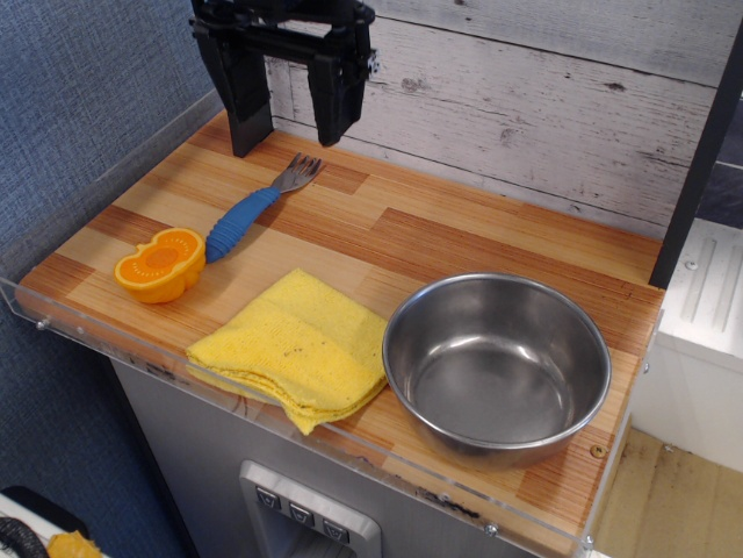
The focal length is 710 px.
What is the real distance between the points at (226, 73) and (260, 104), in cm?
3.3
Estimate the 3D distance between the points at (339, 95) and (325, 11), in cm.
3.6
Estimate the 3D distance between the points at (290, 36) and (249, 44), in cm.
2.3
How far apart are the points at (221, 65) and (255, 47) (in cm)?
2.0
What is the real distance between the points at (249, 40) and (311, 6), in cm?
4.3
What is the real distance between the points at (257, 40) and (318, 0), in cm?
3.9
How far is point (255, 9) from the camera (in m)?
0.308
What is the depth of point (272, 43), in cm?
32.7
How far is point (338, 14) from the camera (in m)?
0.297
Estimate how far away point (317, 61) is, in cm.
30.6
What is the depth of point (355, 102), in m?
0.344
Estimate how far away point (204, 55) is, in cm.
34.2
